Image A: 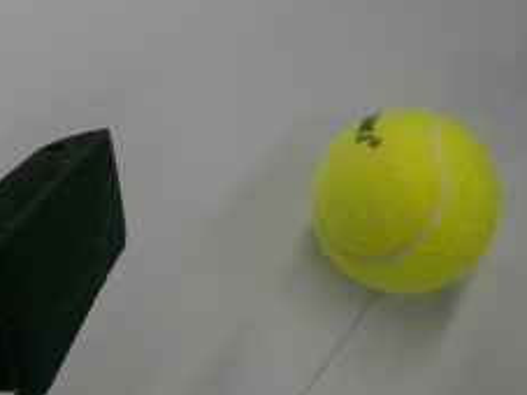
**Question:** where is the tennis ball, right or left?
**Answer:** Right

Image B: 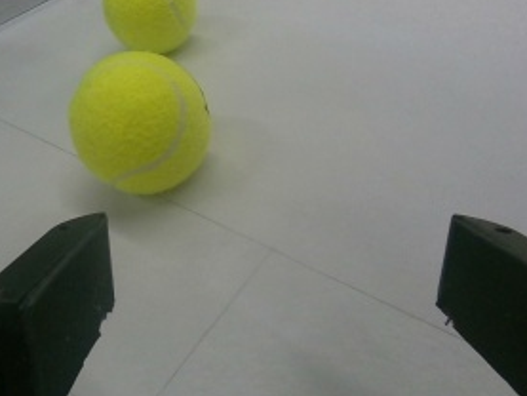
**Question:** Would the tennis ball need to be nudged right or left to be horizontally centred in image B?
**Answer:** Right

